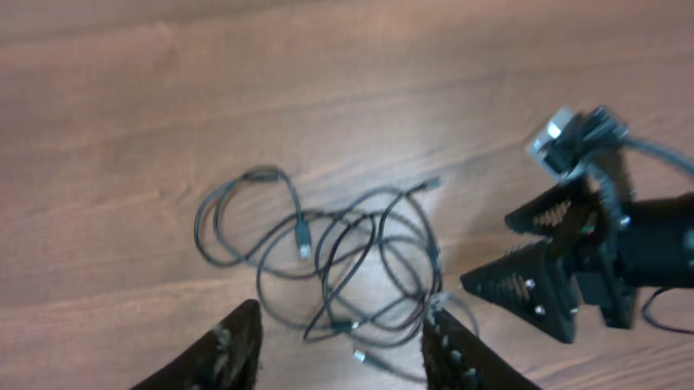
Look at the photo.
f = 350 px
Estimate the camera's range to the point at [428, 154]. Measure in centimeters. 46.9 cm
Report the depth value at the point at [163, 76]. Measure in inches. 19.4 in
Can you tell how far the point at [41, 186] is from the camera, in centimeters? 46.1 cm
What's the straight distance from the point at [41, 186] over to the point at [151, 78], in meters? 0.202 m
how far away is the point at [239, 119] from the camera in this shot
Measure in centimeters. 47.9 cm
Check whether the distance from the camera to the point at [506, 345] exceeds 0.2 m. Yes
